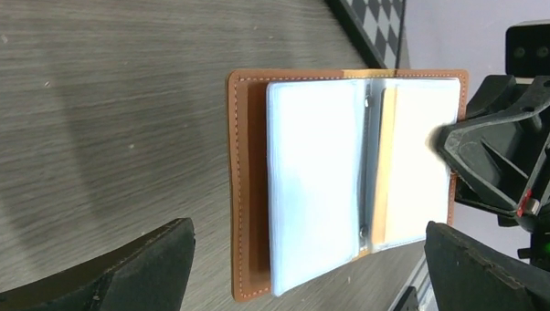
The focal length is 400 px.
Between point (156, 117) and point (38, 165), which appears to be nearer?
point (38, 165)

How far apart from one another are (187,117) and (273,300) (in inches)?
6.83

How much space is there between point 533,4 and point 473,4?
0.09m

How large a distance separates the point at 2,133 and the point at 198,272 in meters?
0.14

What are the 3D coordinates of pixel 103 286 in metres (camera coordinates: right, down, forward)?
(-0.037, 0.029, 0.088)

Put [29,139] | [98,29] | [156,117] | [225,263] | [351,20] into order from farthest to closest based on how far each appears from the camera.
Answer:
[351,20]
[225,263]
[156,117]
[98,29]
[29,139]

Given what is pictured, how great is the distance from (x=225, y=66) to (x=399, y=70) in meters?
0.15

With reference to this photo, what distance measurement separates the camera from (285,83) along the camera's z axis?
0.529ft

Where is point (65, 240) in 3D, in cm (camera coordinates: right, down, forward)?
(-10.7, 4.4, 21.1)

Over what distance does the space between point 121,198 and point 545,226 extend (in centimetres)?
33.1

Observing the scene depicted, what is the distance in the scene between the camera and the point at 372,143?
0.20 metres

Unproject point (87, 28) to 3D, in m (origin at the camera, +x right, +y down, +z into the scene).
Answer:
(-0.103, -0.070, 0.233)

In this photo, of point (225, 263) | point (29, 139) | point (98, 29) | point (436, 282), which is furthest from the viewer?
point (225, 263)

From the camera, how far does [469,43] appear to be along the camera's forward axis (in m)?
0.66

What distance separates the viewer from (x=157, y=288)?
116 mm

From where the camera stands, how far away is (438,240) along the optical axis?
125 mm

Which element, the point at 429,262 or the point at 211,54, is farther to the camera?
the point at 211,54

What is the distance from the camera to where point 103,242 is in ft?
0.74

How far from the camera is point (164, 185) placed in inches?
10.36

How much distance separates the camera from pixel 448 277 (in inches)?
4.54

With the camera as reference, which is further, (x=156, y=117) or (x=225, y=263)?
(x=225, y=263)

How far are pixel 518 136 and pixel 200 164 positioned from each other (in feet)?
0.72

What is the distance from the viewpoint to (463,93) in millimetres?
227
